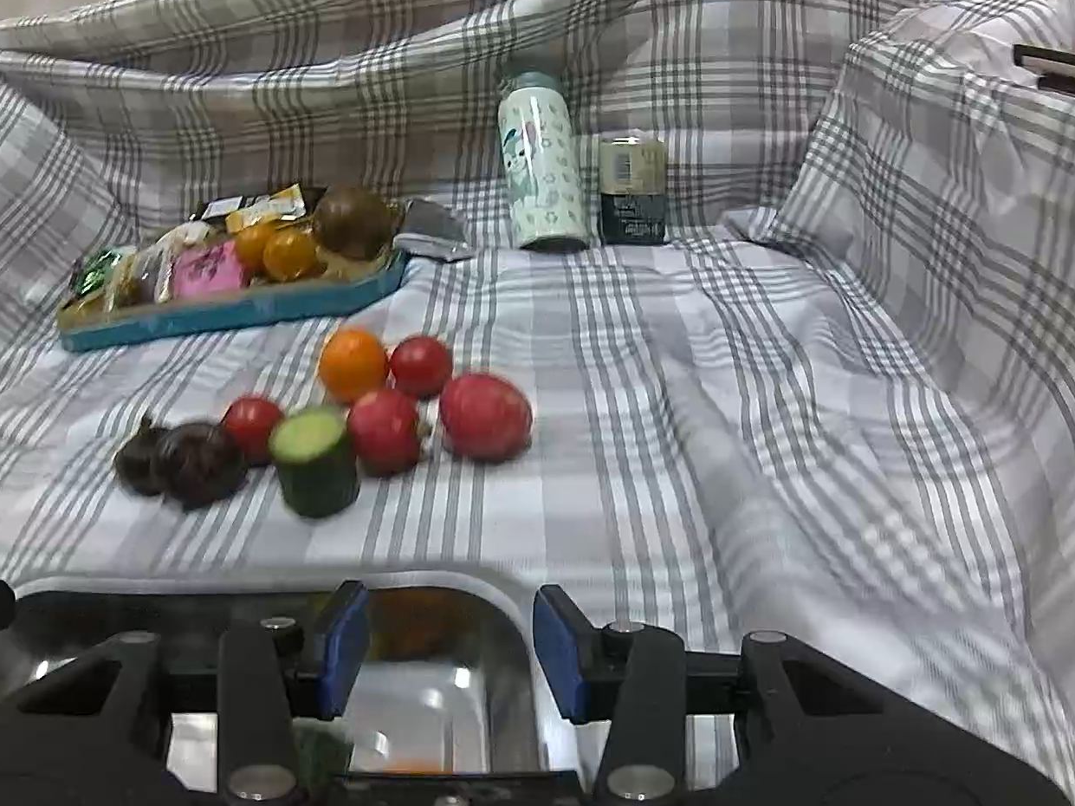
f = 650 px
To tow the tomato at 421,365 farther from the small can at 633,165, which way should the robot drag it, left or right?
left
If the camera can't move and both are equally far away, which of the patterned bottle at 541,177 or the tomato at 421,365 would need a more wide-angle setting to fill the picture?
the patterned bottle
